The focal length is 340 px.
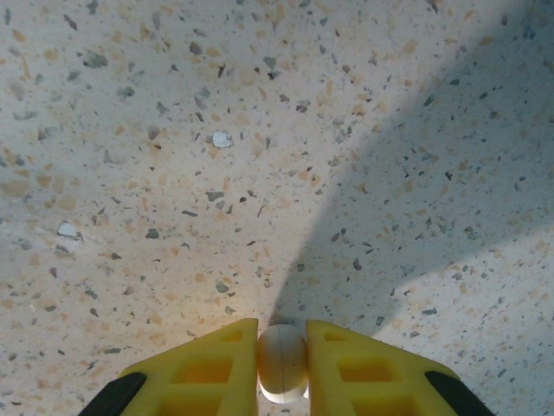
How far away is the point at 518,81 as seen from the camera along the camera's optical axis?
91 mm

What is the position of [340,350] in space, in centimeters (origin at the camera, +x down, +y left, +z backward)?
(3.0, -1.3, -7.2)

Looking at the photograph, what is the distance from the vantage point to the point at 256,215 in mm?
87

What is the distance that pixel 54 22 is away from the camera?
65 mm

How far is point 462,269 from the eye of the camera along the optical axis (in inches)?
4.20

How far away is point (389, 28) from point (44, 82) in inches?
3.02

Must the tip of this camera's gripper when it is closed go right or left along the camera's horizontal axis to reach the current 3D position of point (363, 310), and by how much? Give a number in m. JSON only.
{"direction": "right", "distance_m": 0.024}

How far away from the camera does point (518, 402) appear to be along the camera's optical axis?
134 millimetres

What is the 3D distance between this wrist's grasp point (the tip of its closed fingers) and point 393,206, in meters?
0.047

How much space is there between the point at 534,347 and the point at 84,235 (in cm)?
15.6

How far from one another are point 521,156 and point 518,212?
0.018m

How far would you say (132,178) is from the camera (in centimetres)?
7.7

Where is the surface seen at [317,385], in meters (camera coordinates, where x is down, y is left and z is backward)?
(0.033, -0.007, -0.065)

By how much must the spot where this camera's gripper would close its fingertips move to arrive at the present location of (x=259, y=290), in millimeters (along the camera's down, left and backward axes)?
(-13, 7, -1)

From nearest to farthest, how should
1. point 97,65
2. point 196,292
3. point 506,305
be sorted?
point 97,65, point 196,292, point 506,305

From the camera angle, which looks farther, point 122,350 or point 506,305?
point 506,305

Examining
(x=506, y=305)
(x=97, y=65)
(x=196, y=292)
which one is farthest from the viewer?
(x=506, y=305)

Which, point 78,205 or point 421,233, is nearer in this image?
point 78,205

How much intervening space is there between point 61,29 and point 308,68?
51 mm

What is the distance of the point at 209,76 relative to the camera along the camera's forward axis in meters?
0.074

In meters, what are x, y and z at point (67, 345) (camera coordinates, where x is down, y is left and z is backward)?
(0.035, 0.054, -0.087)

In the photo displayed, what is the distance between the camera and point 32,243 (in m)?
0.077

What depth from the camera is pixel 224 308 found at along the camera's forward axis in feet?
0.305

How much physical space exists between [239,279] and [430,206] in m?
0.058

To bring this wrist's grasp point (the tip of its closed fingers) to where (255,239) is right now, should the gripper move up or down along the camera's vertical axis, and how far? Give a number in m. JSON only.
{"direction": "up", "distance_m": 0.027}

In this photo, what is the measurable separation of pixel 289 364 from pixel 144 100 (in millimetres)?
72
